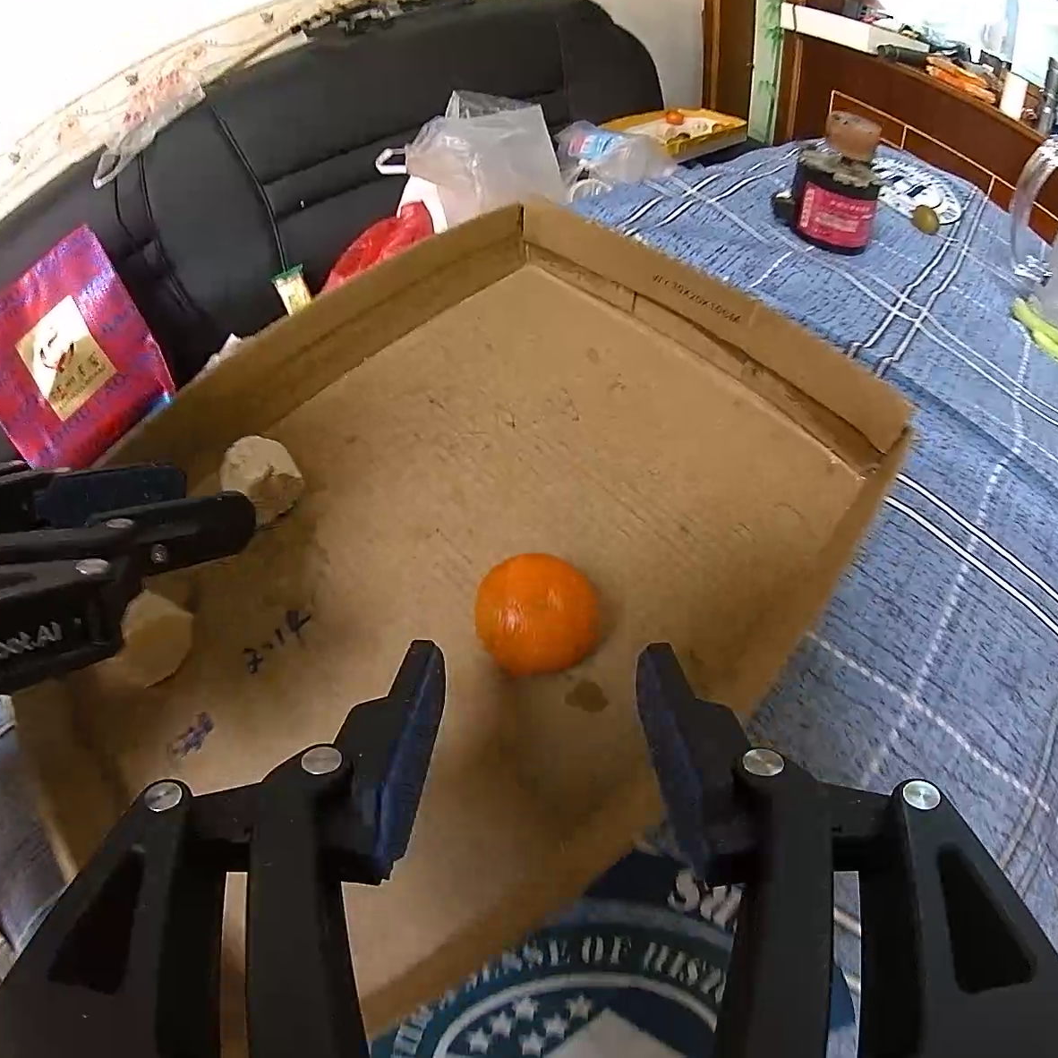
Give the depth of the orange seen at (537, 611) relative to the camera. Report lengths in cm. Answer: 13.9 cm
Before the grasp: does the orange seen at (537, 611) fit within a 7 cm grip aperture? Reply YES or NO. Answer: YES
